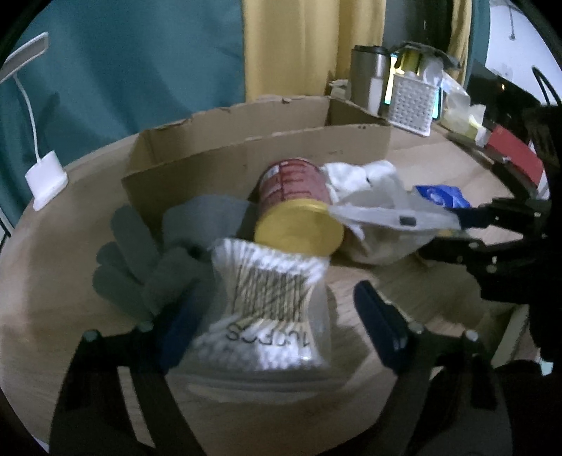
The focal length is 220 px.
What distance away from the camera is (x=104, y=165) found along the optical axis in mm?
301

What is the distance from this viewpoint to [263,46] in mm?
371

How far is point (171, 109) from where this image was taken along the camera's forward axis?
40.9cm

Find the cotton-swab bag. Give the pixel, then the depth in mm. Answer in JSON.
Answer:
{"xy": [270, 316], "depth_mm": 96}

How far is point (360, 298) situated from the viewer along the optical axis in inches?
3.95

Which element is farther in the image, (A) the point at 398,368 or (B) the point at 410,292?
(B) the point at 410,292

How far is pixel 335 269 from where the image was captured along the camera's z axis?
0.154 metres

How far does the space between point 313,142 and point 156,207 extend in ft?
0.457

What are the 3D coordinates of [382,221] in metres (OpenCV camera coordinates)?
(0.047, -0.003, 0.092)

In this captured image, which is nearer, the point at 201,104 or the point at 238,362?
the point at 238,362

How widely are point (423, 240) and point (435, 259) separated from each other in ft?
0.139

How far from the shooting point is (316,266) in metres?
0.118

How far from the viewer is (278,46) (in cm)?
38.0

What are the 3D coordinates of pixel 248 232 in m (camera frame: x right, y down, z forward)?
(-0.025, 0.004, 0.171)

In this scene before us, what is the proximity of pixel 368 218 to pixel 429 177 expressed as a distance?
0.232 meters

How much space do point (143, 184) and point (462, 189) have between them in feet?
1.242

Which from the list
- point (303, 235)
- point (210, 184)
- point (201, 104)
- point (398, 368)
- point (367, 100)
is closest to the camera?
point (398, 368)

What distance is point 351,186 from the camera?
0.176m
